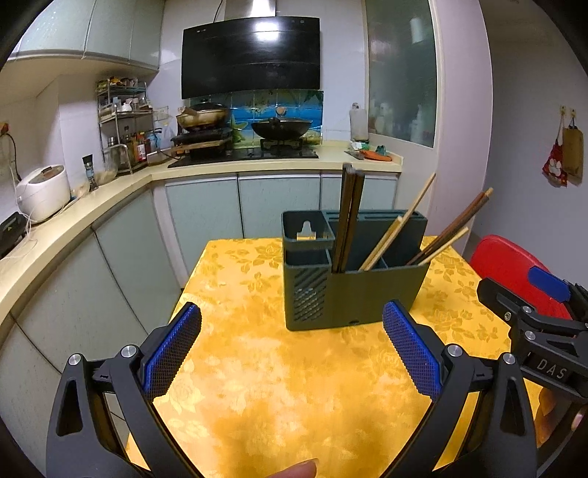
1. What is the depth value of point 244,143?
137.2 cm
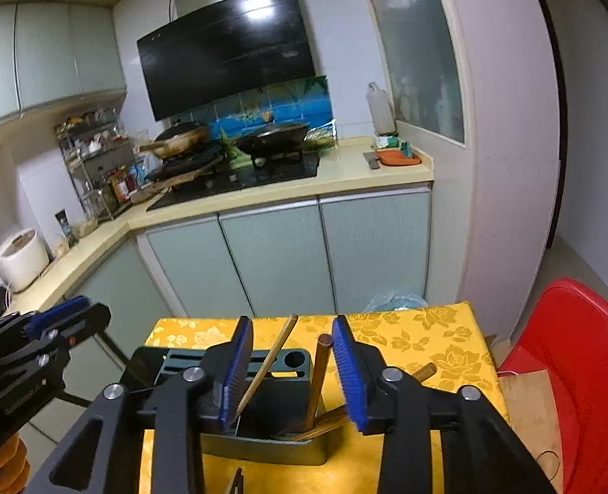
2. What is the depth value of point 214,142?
123.3 cm
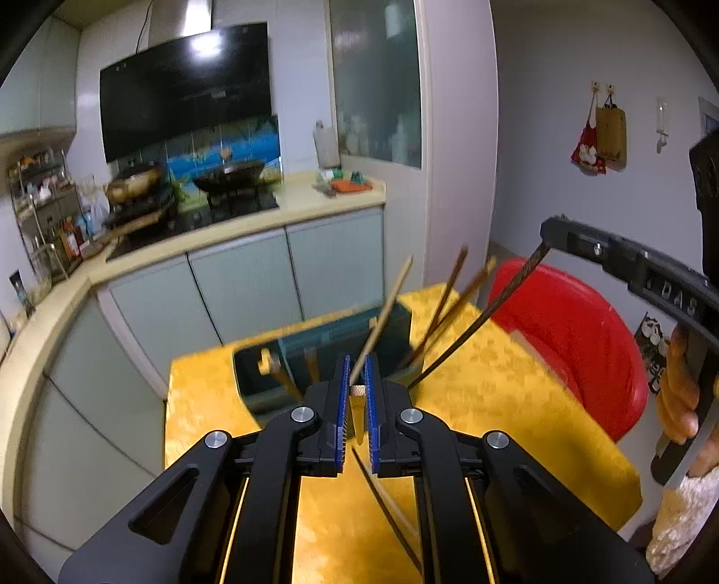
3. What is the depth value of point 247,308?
101.3 cm
